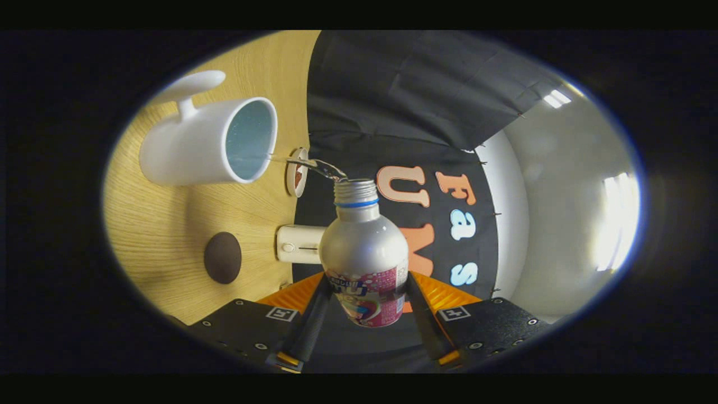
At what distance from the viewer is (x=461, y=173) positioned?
1033mm

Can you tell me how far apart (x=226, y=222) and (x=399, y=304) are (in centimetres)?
25.1

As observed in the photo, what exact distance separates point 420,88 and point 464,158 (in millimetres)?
670

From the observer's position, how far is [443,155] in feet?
3.365

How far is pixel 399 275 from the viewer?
0.380 ft

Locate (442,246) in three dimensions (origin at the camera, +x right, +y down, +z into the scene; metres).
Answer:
(0.414, 0.221, 0.889)

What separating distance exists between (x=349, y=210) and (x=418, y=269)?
0.846m

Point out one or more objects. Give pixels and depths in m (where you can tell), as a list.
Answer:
- silver bottle [365,247]: 0.105 m
- dark round coaster [223,258]: 0.194 m
- wooden table [162,230]
- white cup [207,143]
- thin clear stream [312,164]

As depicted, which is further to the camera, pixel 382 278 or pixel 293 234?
pixel 293 234

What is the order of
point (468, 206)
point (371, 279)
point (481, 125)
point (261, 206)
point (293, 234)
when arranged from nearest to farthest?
point (371, 279), point (261, 206), point (293, 234), point (481, 125), point (468, 206)

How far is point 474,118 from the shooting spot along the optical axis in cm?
73.6

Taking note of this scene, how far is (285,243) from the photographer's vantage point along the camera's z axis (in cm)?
46.4

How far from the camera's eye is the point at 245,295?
0.259 meters

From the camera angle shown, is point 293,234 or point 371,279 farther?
point 293,234

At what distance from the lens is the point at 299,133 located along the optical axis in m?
0.569

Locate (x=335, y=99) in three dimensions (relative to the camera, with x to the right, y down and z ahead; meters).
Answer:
(-0.128, -0.556, 0.661)

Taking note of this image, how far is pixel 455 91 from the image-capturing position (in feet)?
1.895

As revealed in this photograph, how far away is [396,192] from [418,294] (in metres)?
0.837
